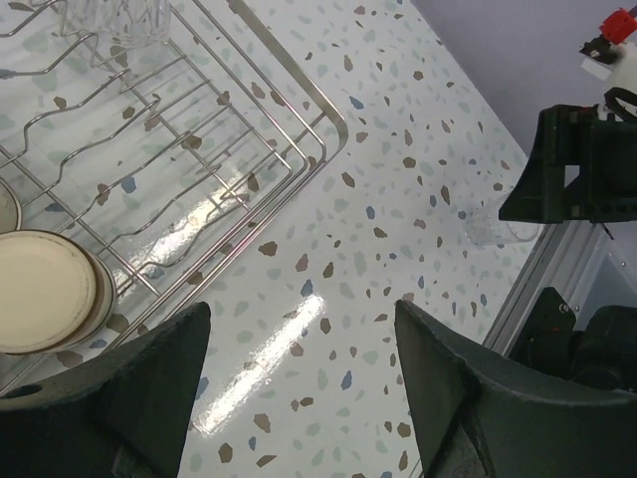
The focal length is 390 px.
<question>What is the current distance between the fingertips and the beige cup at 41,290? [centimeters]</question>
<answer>The fingertips are 15.3 cm from the beige cup at 41,290.</answer>
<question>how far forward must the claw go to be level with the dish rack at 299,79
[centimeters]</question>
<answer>Looks like 22.9 cm.</answer>
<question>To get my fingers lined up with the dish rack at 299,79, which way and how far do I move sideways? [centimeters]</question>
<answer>1.1 cm left, approximately.</answer>
